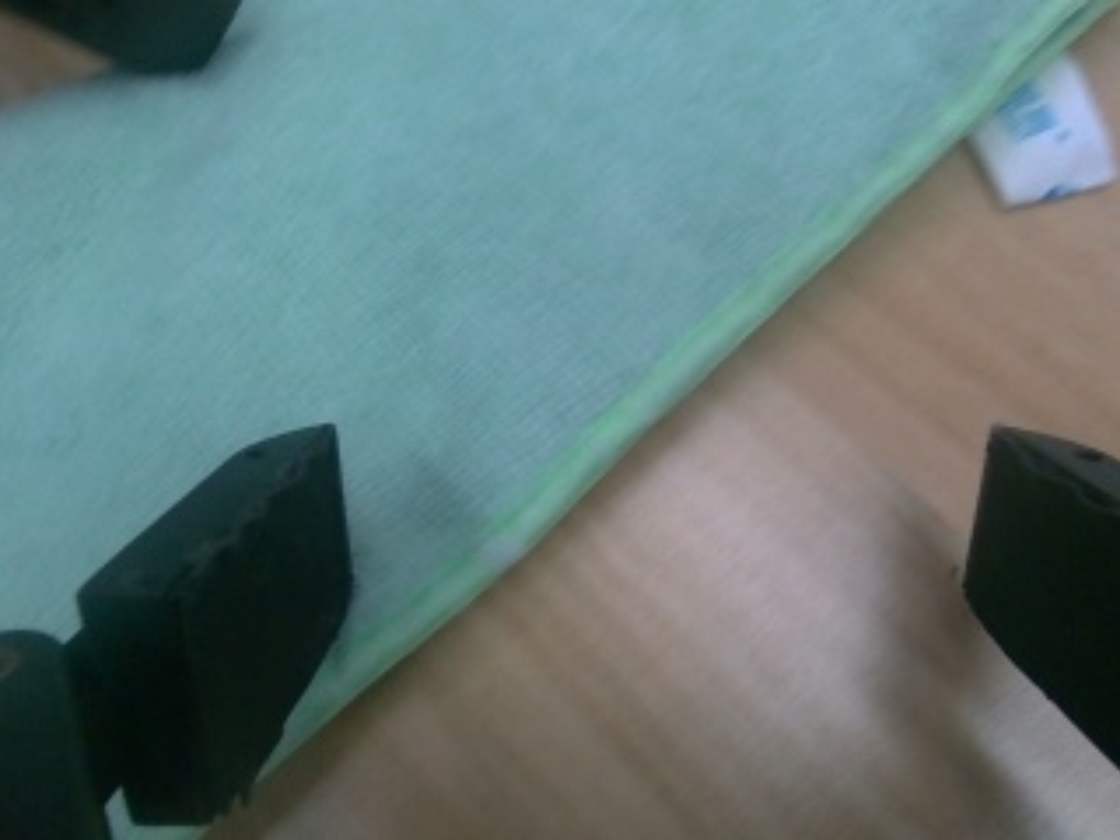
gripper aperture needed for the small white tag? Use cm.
About 2.1 centimetres
